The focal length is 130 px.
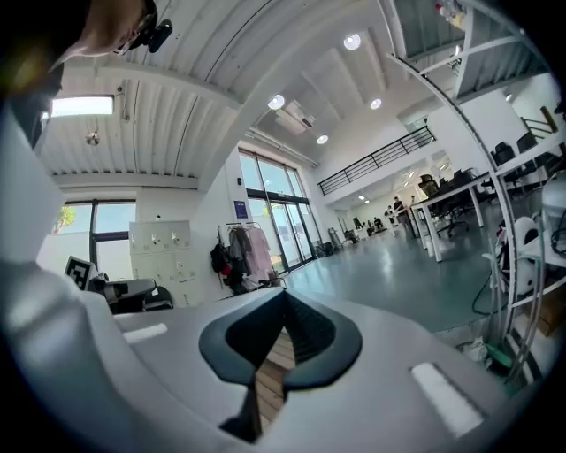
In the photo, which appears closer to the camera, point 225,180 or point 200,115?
point 200,115

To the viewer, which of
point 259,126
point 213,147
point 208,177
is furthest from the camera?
point 259,126

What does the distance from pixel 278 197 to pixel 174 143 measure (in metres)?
3.574

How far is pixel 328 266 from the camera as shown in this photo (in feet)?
11.004

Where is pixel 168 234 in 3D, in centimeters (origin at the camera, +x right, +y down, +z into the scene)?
(-166.3, 18.2, 151.6)

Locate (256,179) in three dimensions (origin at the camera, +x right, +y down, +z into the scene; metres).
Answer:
(-1.006, -1.462, 4.366)

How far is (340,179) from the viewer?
21.055 feet

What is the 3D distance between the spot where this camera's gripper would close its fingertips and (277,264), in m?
3.862

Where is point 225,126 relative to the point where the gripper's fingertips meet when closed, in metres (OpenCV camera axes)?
(-0.795, -1.313, 1.352)

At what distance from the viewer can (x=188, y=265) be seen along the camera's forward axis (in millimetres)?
1592

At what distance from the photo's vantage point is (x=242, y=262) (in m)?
2.359

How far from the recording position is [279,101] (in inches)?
128.98

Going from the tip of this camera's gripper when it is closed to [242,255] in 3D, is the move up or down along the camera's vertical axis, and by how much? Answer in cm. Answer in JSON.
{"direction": "down", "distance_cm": 57.2}

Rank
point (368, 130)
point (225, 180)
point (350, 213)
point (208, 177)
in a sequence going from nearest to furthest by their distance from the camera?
1. point (208, 177)
2. point (225, 180)
3. point (368, 130)
4. point (350, 213)

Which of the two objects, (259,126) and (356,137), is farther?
(356,137)

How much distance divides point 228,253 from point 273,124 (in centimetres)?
487.4

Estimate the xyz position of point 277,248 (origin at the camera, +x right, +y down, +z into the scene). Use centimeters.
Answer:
(-27.9, 79.6, 399.7)

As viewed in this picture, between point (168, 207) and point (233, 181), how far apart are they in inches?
65.78

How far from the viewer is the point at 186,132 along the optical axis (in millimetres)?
1384

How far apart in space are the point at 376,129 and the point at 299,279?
23.853ft

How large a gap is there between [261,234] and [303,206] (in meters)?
3.489

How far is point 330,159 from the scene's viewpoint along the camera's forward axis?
6.566 meters

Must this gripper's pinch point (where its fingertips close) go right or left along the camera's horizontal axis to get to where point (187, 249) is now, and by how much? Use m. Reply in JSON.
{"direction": "left", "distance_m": 1.434}

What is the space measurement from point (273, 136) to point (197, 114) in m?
4.287

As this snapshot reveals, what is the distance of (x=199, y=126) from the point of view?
1.406 meters

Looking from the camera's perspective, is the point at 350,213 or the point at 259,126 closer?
the point at 259,126

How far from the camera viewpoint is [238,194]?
321.8 cm
